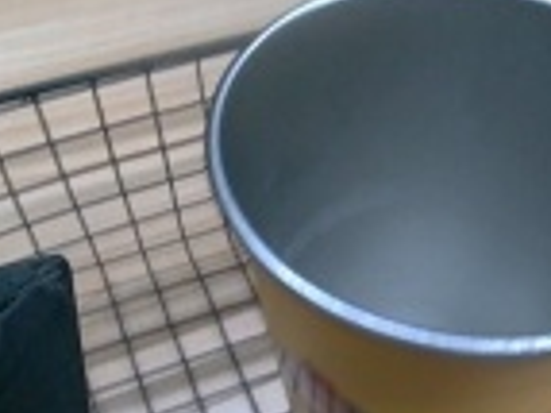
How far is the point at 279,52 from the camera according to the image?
15.8 centimetres

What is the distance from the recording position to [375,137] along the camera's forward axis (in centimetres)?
18.6

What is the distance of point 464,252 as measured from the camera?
0.673ft

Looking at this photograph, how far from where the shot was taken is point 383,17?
16.6cm

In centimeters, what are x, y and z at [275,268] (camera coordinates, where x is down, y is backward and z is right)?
(0.9, -11.9, 0.0)

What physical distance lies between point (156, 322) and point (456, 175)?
0.103 meters

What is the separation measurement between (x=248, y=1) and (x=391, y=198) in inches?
6.73

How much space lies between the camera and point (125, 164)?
0.951 ft

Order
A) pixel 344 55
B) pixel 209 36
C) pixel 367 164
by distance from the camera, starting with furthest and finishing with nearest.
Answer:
pixel 209 36
pixel 367 164
pixel 344 55

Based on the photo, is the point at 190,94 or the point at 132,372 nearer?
the point at 132,372

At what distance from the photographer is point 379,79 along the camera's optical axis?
17.6 centimetres

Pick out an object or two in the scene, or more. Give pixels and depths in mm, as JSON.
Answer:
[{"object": "orange cup", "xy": [464, 252], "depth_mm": 205}]

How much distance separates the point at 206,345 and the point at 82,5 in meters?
0.165

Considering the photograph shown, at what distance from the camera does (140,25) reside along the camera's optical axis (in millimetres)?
337

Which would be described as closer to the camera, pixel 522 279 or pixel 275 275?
pixel 275 275

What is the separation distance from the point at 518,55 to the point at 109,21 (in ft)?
0.684

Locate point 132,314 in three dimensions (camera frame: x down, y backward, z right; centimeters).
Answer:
(3.2, -25.1, -4.0)

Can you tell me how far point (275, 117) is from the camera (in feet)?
0.539
